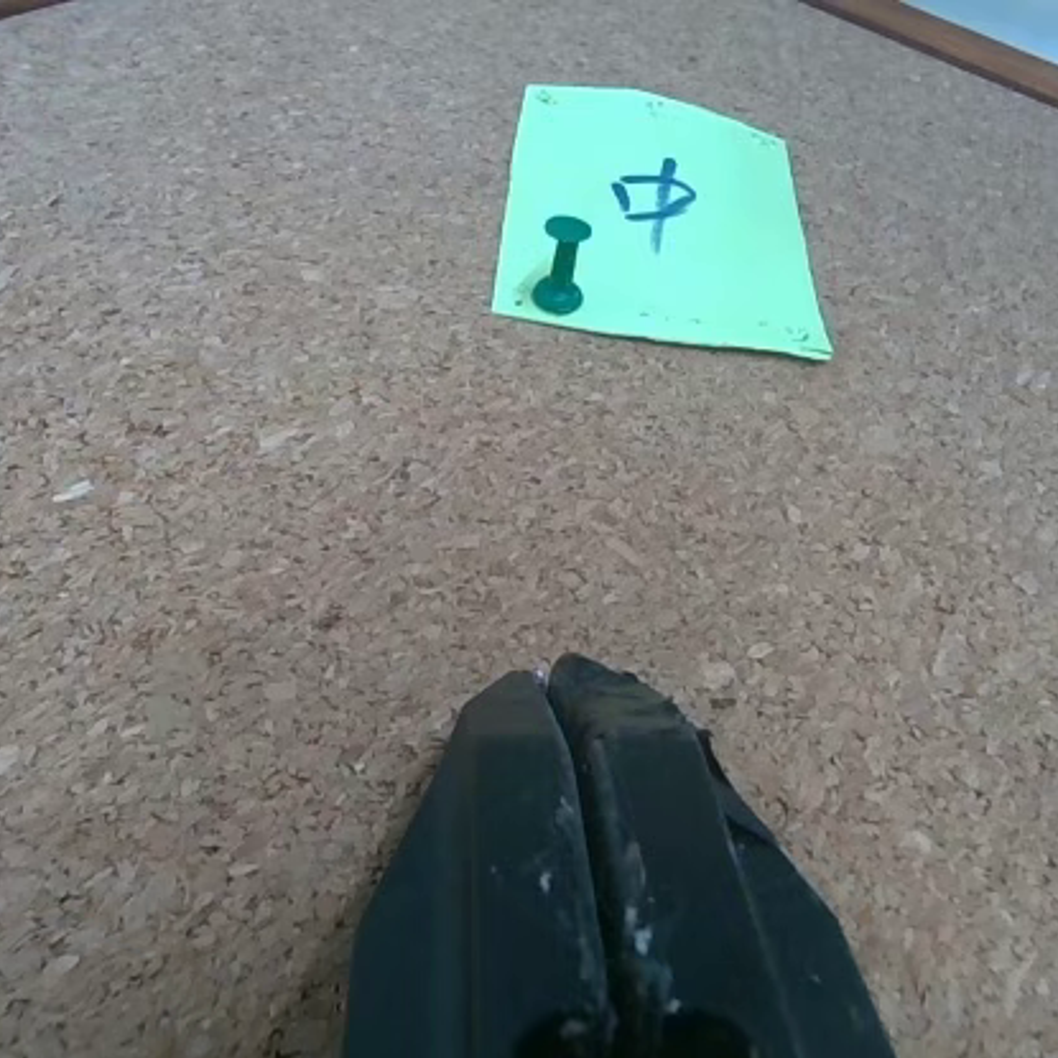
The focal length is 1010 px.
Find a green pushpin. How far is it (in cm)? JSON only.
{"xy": [557, 268], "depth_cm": 14.6}
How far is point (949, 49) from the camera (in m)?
0.23
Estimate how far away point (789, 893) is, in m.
0.07
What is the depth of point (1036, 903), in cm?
10.0
